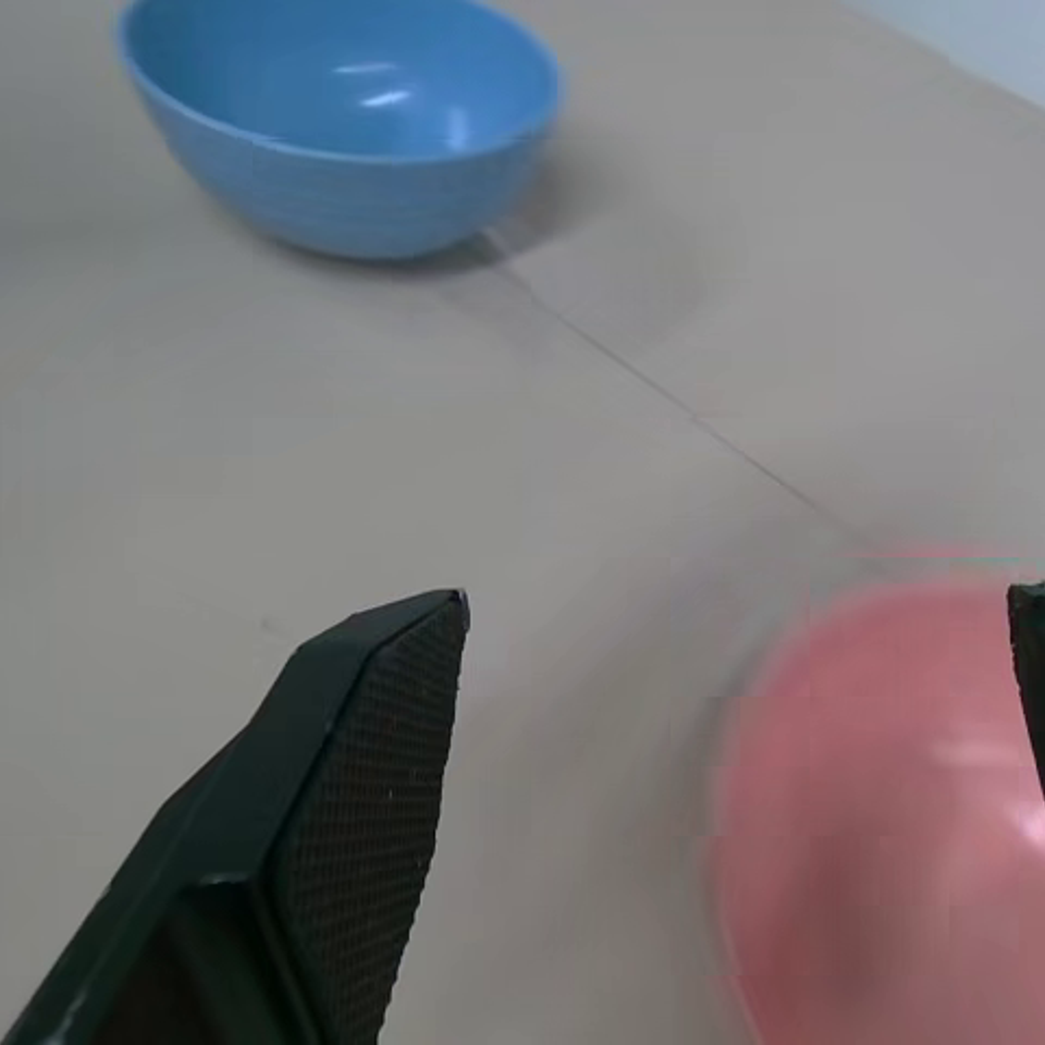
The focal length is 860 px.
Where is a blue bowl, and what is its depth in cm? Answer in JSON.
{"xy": [369, 129], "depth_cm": 32.3}
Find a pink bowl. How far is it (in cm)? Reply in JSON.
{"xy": [895, 893], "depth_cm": 18.8}
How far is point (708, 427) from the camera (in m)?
0.290
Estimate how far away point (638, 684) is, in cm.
22.0
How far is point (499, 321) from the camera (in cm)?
29.8
